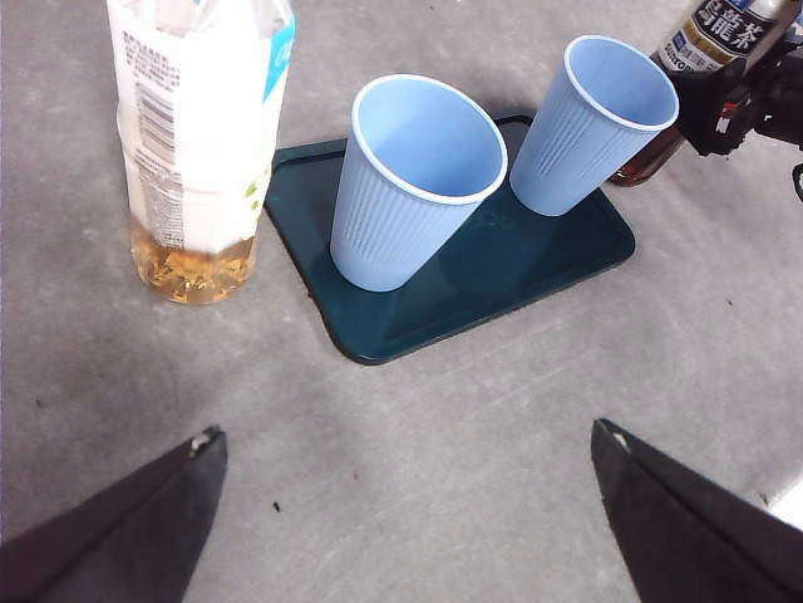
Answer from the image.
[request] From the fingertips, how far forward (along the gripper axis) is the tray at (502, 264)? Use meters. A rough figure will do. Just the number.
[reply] 0.29
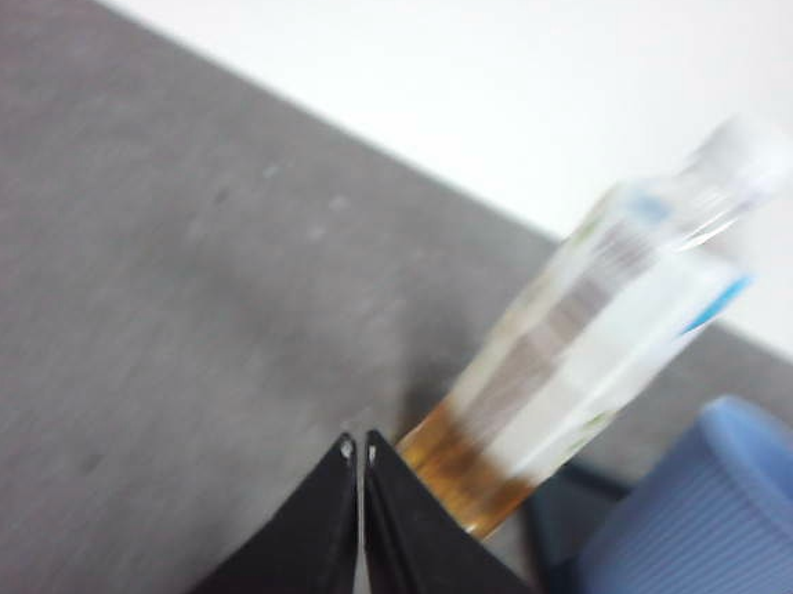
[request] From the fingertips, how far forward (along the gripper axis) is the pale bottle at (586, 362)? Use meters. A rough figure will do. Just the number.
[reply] 0.12
